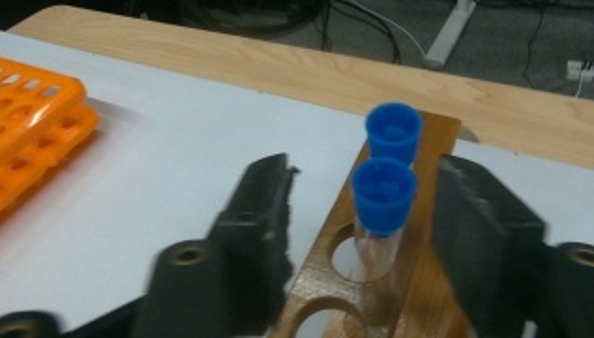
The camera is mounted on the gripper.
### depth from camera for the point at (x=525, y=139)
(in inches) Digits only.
11.6

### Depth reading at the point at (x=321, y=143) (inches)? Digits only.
11.5

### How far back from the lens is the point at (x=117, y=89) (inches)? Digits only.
14.7

